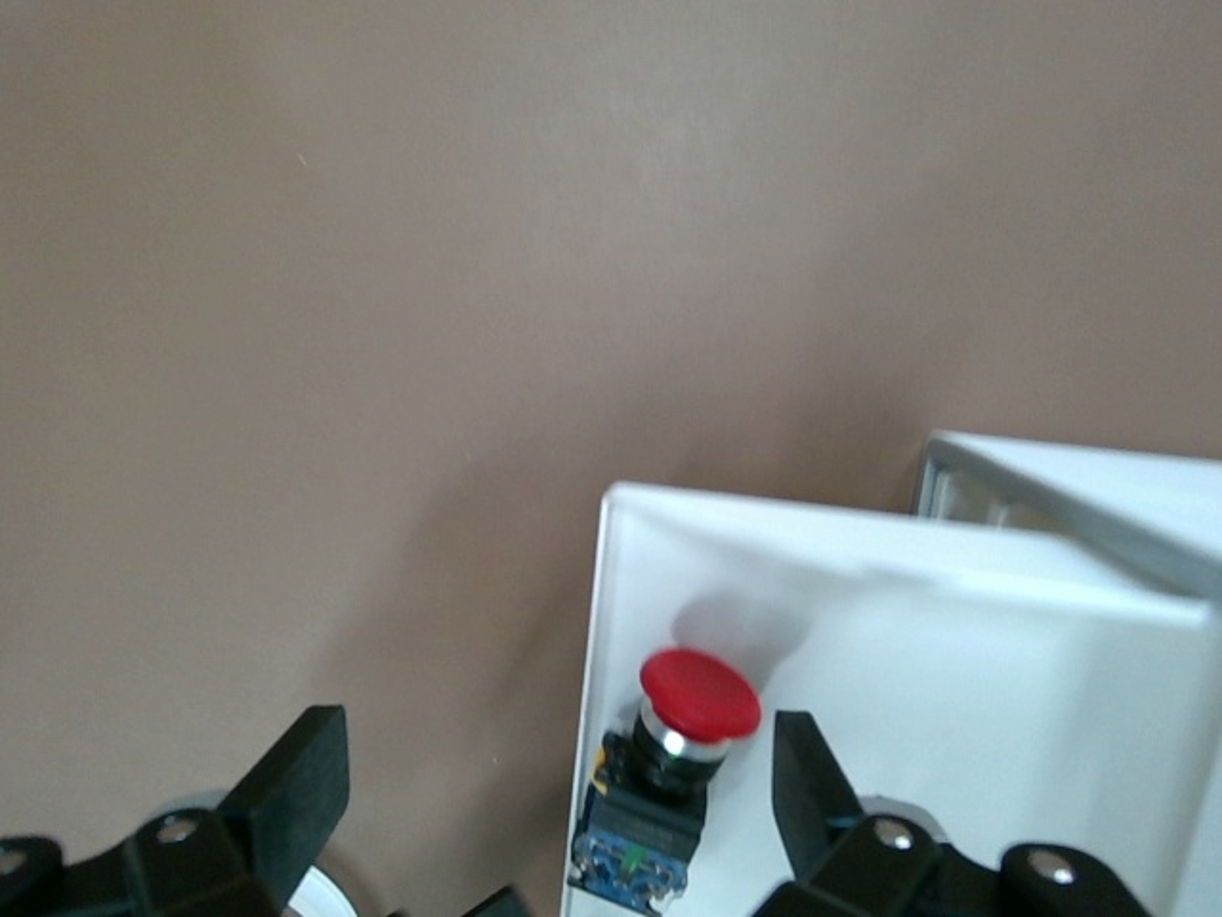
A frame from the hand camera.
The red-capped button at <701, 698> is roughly 3.6 cm across.
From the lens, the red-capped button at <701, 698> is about 20.9 cm away.
